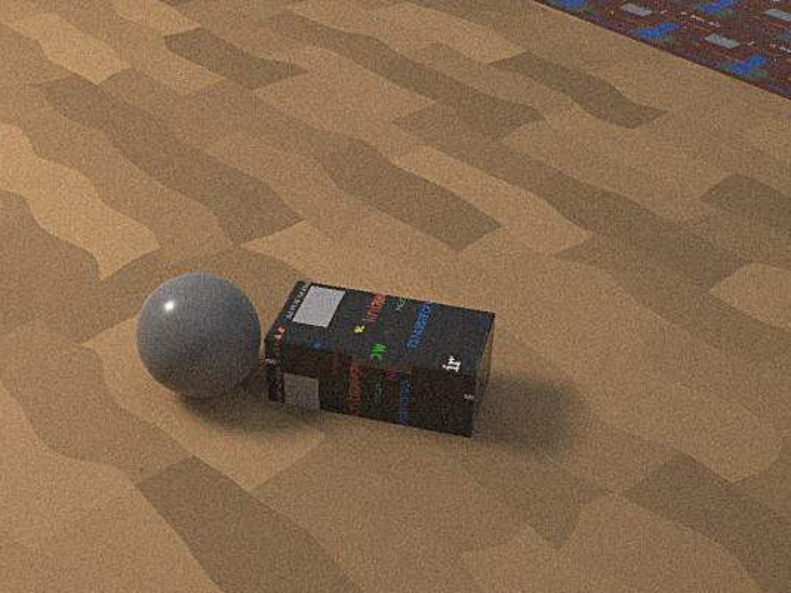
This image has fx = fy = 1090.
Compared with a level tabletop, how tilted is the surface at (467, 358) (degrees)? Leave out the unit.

0

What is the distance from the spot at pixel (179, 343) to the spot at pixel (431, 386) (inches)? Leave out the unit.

3.3

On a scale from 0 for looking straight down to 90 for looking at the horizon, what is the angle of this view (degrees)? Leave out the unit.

54

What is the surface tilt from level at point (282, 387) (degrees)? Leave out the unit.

90

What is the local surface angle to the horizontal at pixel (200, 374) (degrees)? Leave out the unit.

88

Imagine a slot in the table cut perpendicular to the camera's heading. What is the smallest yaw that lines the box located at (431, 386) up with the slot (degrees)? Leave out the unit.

15

